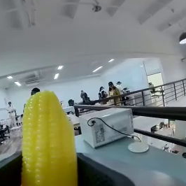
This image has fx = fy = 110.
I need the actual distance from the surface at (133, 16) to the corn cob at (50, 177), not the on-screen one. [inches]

198.0

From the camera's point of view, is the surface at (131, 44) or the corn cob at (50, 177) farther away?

surface at (131, 44)

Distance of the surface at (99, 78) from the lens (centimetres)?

656.3

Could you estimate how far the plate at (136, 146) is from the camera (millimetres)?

787

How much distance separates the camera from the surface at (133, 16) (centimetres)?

376.8

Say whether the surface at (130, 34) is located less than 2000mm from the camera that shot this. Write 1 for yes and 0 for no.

0

